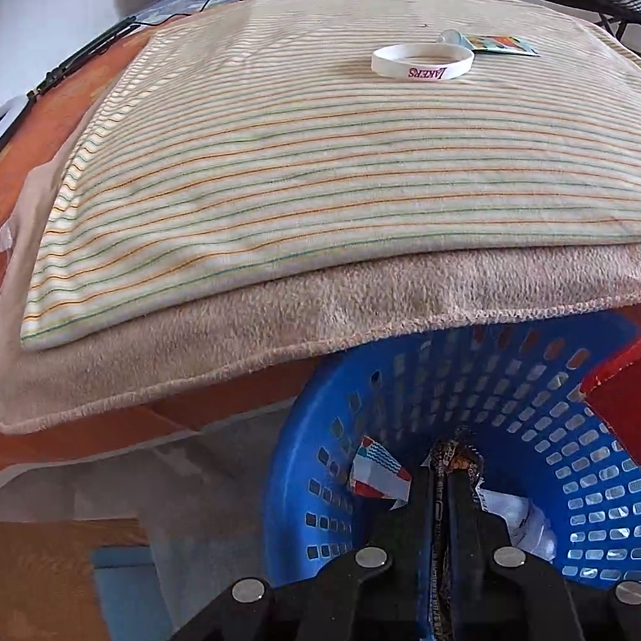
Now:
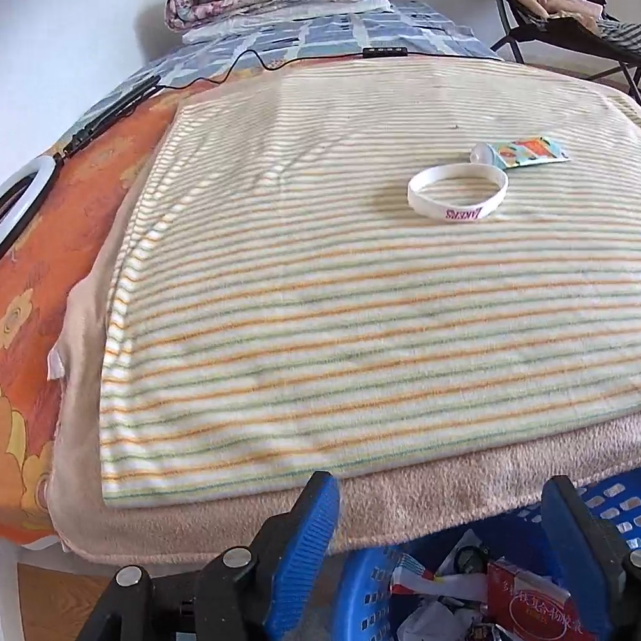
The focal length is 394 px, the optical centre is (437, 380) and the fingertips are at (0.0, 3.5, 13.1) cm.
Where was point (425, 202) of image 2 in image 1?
[388, 62]
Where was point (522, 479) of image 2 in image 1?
[490, 290]
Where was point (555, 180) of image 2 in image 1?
[524, 65]
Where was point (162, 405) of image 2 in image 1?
[97, 240]
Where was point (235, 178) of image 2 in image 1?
[202, 66]
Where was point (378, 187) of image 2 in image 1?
[342, 61]
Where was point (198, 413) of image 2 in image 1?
[130, 238]
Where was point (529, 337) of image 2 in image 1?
[494, 164]
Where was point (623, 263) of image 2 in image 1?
[594, 127]
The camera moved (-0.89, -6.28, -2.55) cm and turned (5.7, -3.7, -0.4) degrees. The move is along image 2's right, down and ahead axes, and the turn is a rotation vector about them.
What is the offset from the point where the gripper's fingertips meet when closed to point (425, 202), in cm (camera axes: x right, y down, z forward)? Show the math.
Same point in image 1: (388, 62)
Lens distortion: too large to triangulate
Estimated depth ≈ 22.3 cm
Right of the camera ≈ -0.7 cm
Down from the camera ≈ -10.9 cm
From the fingertips = (right, down, depth) − fingertips = (-0.7, -10.9, 22.3) − (0.0, 3.5, 13.1) = (-0.7, -14.4, 9.2) cm
Would closing now pinch that exact spot? no
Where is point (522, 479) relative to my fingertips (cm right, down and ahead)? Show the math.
Same point in image 1: (490, 290)
Lens distortion: small
With the camera's turn undone = (490, 290) rotated by (-5.7, 3.7, 0.4) degrees = (516, 330)
Parallax in y = 330 − 479 = -149 px
Pixels from centre = 330 − 380 = -50 px
Depth = (focal length × move down − pixels from centre × move ahead) ÷ parallax = (394 × (-6.28) − (-50) × (-2.55)) ÷ (-149) = (-2474.32 − 127.5) ÷ (-149) = -2601.82 ÷ (-149) = 17.5 cm
Right of the camera ≈ 3.9 cm
Down from the camera ≈ 4.5 cm
From the fingertips = (right, down, depth) − fingertips = (3.9, 4.5, 17.5) − (0.0, 3.5, 13.1) = (3.9, 1.0, 4.4) cm
Would closing now pinch that exact spot? no
